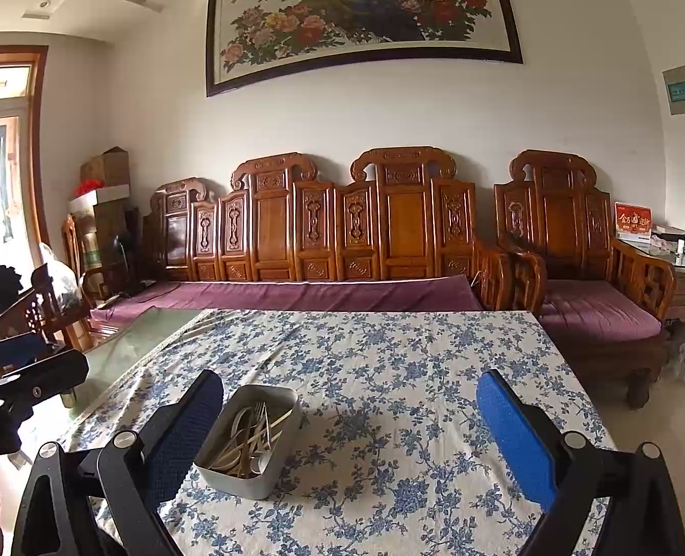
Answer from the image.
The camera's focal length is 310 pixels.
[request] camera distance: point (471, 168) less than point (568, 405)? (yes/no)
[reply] no
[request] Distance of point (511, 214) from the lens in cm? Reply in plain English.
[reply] From the viewpoint of this photo, point (511, 214) is 136 centimetres away.
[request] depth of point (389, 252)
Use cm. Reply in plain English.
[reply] Point (389, 252) sits 152 centimetres from the camera.
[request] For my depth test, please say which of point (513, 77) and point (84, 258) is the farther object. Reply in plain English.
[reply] Of point (513, 77) and point (84, 258), the one farther from the camera is point (84, 258).
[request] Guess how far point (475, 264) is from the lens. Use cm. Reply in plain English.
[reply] Point (475, 264) has a depth from the camera of 139 centimetres.
